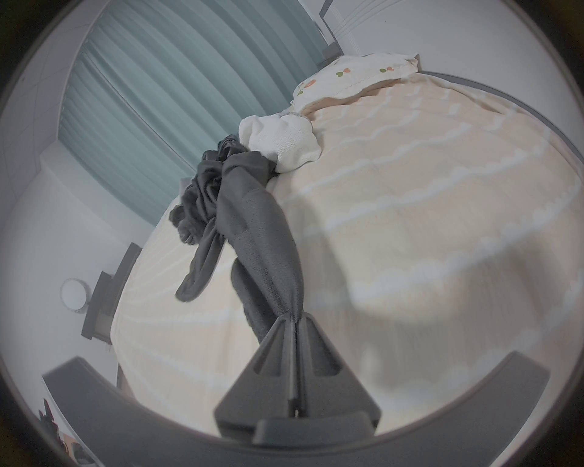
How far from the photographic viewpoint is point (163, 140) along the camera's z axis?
1.201m

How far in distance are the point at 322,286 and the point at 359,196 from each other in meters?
0.103

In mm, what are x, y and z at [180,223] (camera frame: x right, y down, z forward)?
(-240, -23, 297)

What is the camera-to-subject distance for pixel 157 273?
42.7 cm

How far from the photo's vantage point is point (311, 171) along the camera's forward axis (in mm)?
243

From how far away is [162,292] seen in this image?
325mm

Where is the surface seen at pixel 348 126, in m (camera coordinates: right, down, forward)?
(0.115, -0.215, 0.268)

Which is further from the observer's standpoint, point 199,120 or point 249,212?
point 199,120

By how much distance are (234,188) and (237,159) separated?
0.223ft

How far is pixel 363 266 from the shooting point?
12.0 centimetres

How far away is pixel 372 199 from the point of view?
0.150 meters

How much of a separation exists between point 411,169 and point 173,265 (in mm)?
538

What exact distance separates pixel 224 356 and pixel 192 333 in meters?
0.089

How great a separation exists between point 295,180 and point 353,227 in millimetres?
143

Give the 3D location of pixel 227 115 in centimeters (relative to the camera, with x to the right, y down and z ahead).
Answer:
(-56.2, -103.5, 112.8)

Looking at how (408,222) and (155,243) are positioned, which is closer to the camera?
(408,222)

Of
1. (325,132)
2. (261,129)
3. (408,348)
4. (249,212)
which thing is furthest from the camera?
(325,132)

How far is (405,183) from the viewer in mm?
137

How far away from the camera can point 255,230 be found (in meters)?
0.141

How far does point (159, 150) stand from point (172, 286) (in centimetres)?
183.2

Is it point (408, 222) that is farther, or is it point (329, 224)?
point (329, 224)

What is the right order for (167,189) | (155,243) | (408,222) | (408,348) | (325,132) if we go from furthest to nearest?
(167,189) > (155,243) > (325,132) > (408,222) > (408,348)

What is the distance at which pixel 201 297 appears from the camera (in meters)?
0.219
